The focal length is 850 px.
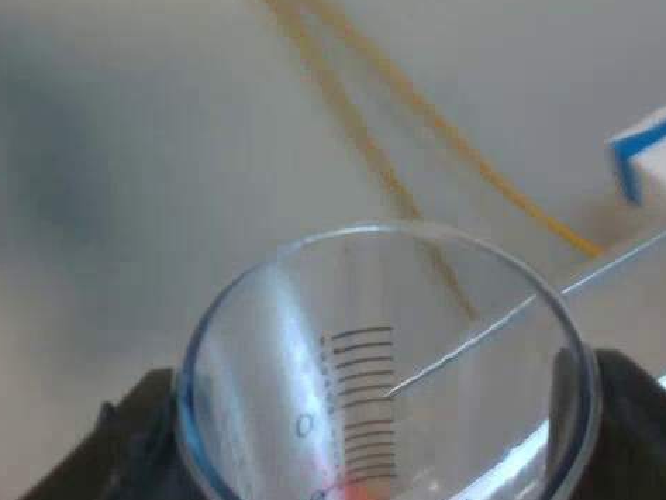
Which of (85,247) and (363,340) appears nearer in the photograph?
(363,340)

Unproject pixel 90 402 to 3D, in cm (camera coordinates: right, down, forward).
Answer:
(-34.1, 21.5, 122.4)

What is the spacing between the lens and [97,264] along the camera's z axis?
3.636 feet

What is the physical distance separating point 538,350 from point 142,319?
109.3 cm

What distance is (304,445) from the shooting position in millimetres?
143

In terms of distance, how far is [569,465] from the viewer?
0.106 metres

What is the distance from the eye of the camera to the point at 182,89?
39.60 inches

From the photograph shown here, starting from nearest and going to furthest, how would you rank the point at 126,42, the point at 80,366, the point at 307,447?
the point at 307,447, the point at 126,42, the point at 80,366

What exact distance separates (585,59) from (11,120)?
2.267 ft

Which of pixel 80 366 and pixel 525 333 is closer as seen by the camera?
pixel 525 333

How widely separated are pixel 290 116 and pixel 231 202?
139 millimetres

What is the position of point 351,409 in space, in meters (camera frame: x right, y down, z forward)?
(0.003, 0.027, 0.146)

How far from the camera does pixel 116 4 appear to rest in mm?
933

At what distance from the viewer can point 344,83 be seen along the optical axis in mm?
1047

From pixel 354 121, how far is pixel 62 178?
0.362 m

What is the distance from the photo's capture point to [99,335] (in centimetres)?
116.9

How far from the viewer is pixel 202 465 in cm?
10.1

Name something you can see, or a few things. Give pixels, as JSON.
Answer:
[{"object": "clear measuring glass", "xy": [387, 373]}, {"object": "yellow cord", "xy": [313, 50]}]
